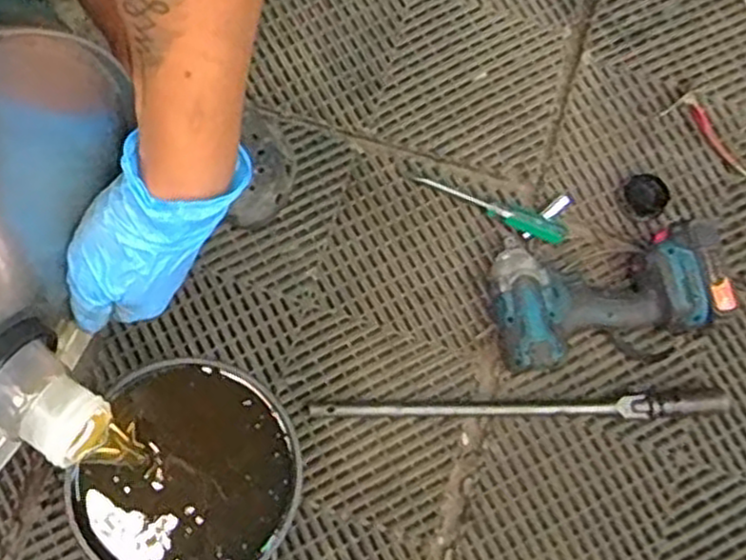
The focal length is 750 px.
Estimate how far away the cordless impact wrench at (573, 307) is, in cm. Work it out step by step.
Edge pixels: (489, 297), (719, 238)
Actual size parallel to the image plane ≈ 25.5 cm
Size in pixels = √((719 - 489)² + (297 - 238)²) = 237 px
Distance from the camera = focal length × actual size / size in pixels = 750 × 25.5 / 237 = 80.7 cm
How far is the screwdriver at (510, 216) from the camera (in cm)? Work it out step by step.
Edge pixels: (413, 180), (572, 199)
Actual size parallel to the image plane ≈ 18.3 cm
Size in pixels = √((572 - 413)² + (199 - 180)²) = 160 px
Distance from the camera = focal length × actual size / size in pixels = 750 × 18.3 / 160 = 85.8 cm
